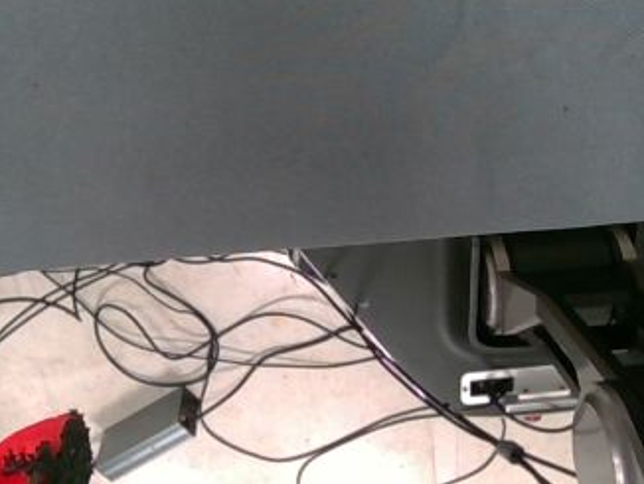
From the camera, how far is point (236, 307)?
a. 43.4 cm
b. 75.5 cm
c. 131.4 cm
c.
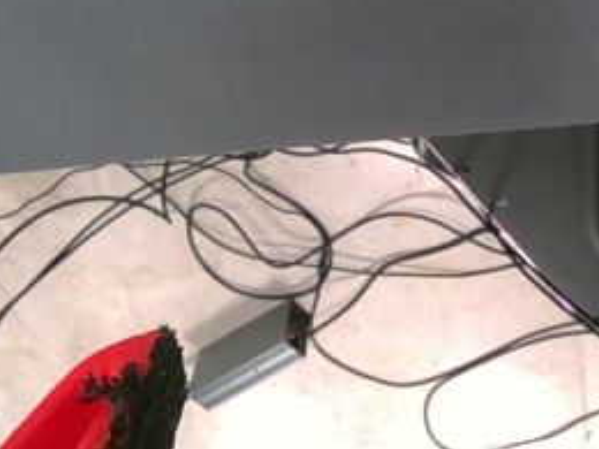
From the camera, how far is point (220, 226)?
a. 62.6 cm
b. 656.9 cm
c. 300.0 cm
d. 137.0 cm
d.
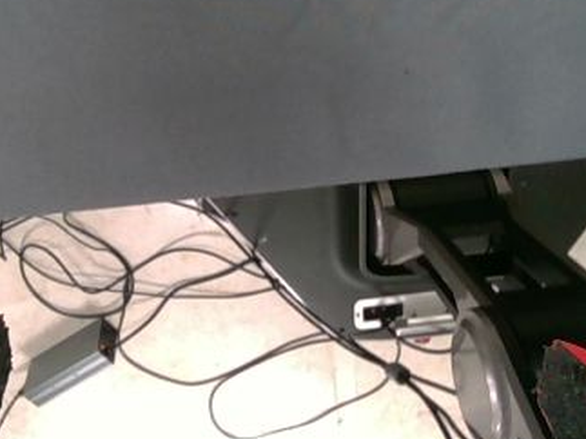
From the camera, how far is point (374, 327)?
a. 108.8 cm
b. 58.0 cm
a.
